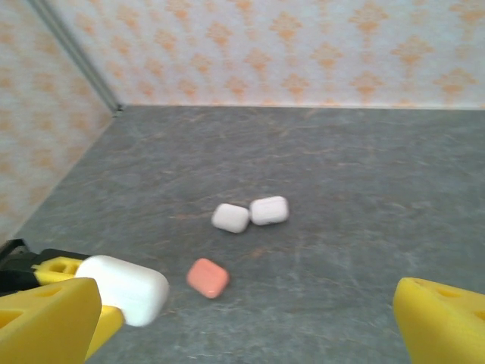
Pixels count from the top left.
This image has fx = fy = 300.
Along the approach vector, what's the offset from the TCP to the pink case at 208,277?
Close to 249 mm.
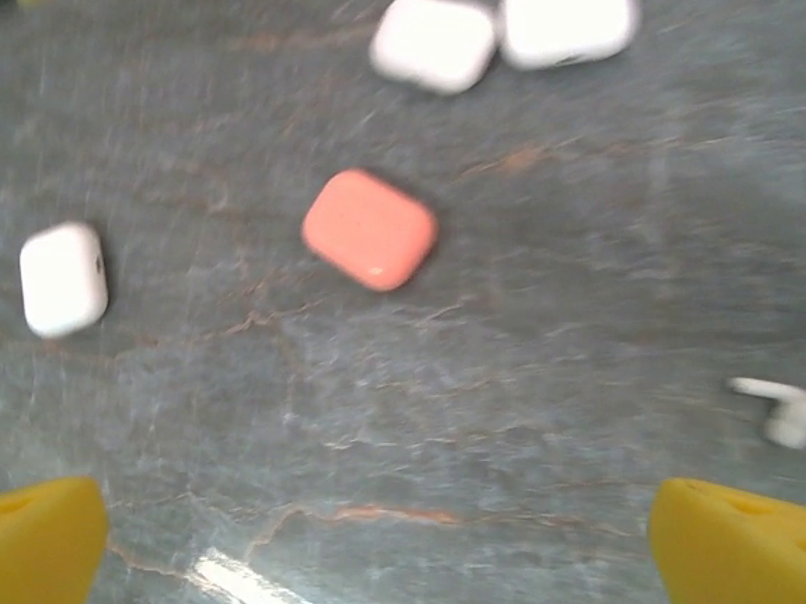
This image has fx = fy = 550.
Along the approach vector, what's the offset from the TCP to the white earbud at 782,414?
Close to 99 mm.
